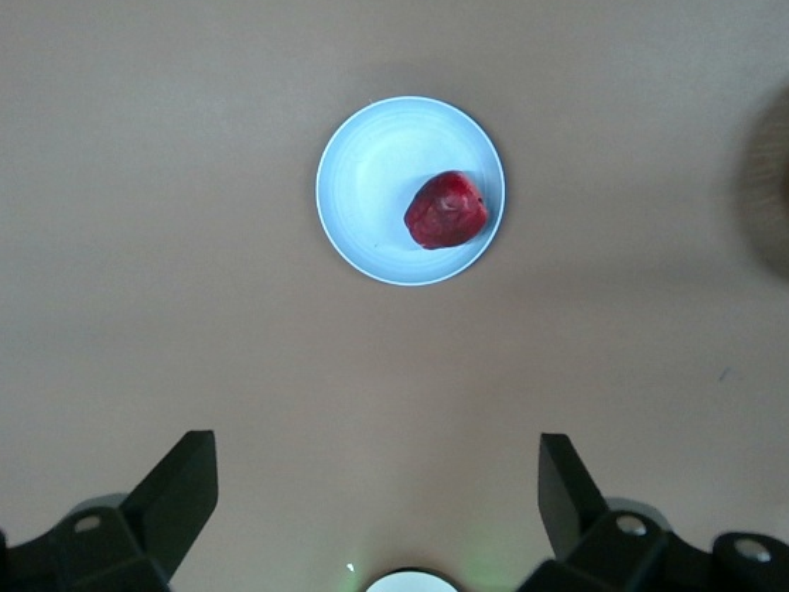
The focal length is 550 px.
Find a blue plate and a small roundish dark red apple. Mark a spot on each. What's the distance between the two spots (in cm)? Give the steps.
Blue plate: at (402, 140), depth ≈ 57.9 cm
Small roundish dark red apple: at (446, 214), depth ≈ 53.6 cm
Difference across the image ≈ 9.2 cm
Depth difference = 57.9 − 53.6 = 4.3 cm
Total distance = √(difference across the image² + depth difference²) = √(9.2² + 4.3²) = 10.2 cm
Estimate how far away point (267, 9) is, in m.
0.56
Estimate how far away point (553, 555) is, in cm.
68.2
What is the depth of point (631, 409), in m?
0.64
